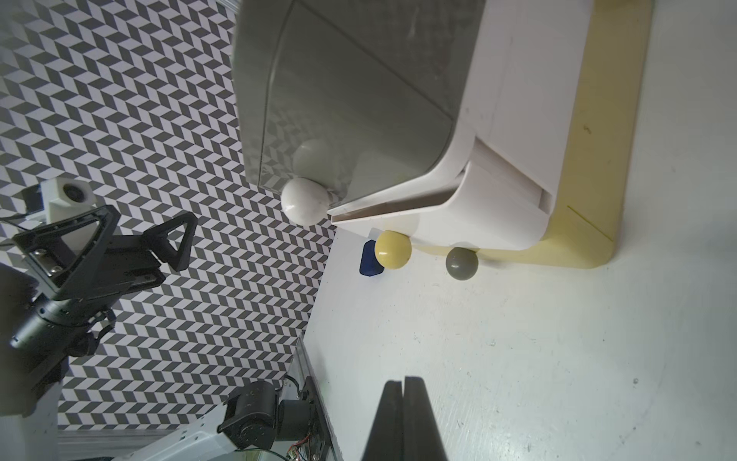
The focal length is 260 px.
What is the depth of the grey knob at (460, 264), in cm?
19.7
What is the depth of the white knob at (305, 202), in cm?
14.6
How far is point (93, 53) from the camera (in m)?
0.513
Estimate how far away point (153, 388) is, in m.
0.605
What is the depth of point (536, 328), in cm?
18.7
